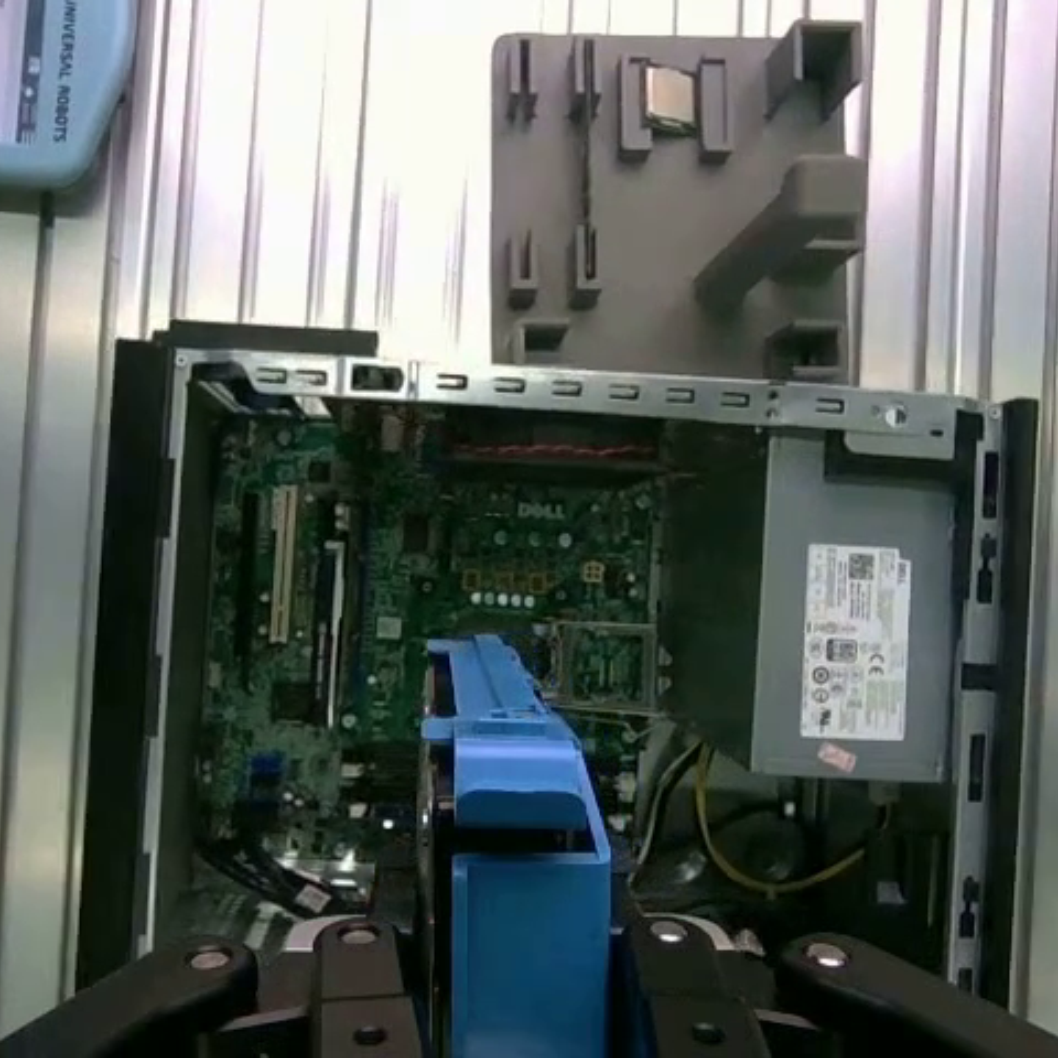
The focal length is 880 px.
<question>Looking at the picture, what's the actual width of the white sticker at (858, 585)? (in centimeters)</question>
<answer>4.1</answer>
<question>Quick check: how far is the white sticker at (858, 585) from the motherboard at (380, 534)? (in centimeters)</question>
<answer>24.6</answer>
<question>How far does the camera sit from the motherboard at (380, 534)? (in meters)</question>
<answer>0.489</answer>
